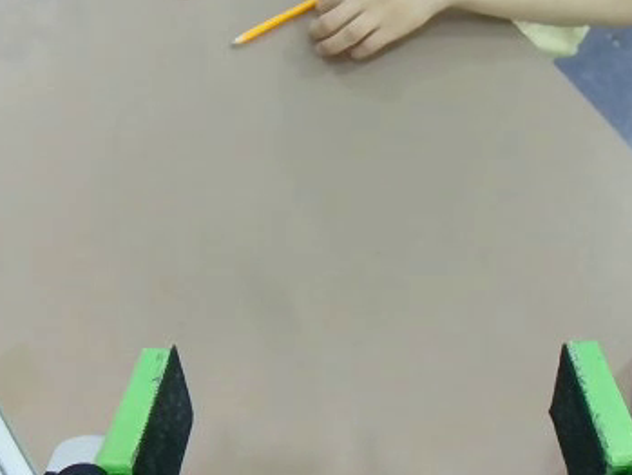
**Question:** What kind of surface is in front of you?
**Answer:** It is a plain, smooth greyish-brown surface, like a tabletop.

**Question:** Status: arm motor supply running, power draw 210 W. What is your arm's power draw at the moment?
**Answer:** It's 210 W.

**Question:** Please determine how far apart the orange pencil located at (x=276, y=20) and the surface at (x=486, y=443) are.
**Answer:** 0.417 m

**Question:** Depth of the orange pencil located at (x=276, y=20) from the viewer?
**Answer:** 0.598 m

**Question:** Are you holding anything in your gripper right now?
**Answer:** No, my gripper is open and empty.

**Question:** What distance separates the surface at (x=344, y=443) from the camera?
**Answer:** 0.473 m

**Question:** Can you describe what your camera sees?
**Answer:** A person's hand rests by a yellow-orange pencil at the top of a plain greyish-brown surface, with my two green and black gripper fingers open at the bottom.

